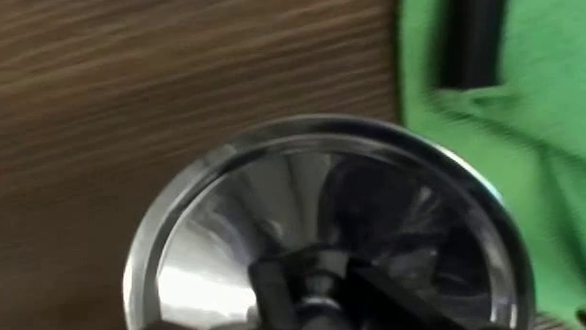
**When you look at this photo, can you tell me which of the two, the spot at (108, 256) or the lid near (212, 272), is positioned farther away from the camera that took it? Return JSON.**
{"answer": "spot at (108, 256)"}

**What is the depth value of the spot at (140, 175), in centimeters? Return JSON.**
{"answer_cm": 26.4}

**Give an estimate of the distance between the spot at (296, 278) and the lid near (212, 272). I need it in centimeters. Return JSON.**
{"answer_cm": 2.8}

**Can you tell me which is farther away, the spot at (184, 215) or the spot at (4, 221)? Return JSON.**
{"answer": "spot at (4, 221)"}

**Quick one: depth of the spot at (296, 278), in centimeters? Return JSON.**
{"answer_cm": 16.9}

**Depth of the spot at (436, 180) from the viewer, in centimeters? Return JSON.**
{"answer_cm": 17.8}

**Estimate the distance from the camera to the spot at (122, 32). I need it in centimeters. Return JSON.**
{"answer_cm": 24.6}

**How far would I have to move to get from the spot at (184, 215) to the spot at (140, 175) in a straight line, in centimeters? Return JSON.**
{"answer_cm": 8.9}

